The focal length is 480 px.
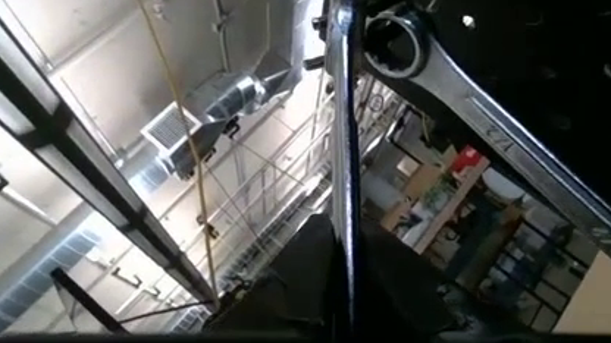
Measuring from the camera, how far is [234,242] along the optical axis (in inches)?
199.99

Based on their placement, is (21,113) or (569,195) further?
(21,113)

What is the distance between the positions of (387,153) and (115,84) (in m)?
2.752

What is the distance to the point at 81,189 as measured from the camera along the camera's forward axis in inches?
86.03

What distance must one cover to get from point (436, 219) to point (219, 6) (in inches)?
82.73

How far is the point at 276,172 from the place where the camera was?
5.012m

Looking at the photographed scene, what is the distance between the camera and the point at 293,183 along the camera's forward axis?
5177 mm

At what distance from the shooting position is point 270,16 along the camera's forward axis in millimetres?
3856

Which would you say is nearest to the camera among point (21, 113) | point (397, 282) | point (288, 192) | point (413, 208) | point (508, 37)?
point (397, 282)

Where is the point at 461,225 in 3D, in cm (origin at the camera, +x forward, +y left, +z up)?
(316.6, -103.4, -35.3)

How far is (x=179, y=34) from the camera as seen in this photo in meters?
3.190

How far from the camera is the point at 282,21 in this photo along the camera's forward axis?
3.821 meters

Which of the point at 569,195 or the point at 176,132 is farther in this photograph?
the point at 176,132

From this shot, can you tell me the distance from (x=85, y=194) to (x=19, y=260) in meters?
1.269

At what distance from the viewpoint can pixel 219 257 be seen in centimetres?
502.8

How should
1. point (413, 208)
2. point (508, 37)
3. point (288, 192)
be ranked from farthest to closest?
1. point (288, 192)
2. point (413, 208)
3. point (508, 37)

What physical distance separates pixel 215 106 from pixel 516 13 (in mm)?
3533

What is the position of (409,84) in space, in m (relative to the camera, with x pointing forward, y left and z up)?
(0.141, -0.031, 0.026)

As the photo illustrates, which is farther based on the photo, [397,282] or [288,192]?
[288,192]

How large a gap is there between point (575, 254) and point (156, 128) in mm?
2752

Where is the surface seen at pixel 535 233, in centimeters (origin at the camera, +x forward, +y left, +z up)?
(269.1, -129.2, -35.0)

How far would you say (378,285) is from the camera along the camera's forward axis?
0.250ft

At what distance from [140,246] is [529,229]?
7.773 ft
